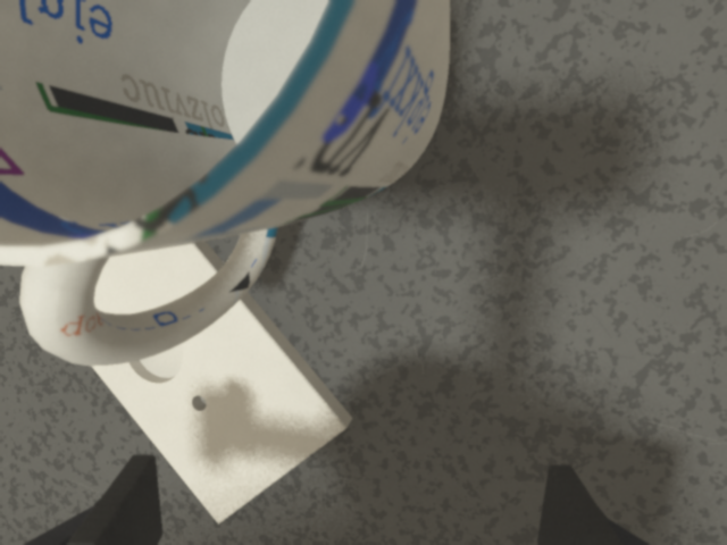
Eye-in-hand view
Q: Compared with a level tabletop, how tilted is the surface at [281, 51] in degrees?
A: 0 deg.
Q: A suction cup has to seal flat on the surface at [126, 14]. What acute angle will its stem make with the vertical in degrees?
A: 86 deg.
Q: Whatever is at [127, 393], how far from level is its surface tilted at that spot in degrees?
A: 0 deg.
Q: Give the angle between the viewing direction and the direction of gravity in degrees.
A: 16 deg.
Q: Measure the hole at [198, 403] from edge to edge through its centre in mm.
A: 6mm.
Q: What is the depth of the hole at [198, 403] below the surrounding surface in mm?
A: 6mm.
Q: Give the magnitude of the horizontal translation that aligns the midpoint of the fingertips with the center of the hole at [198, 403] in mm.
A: 69mm.
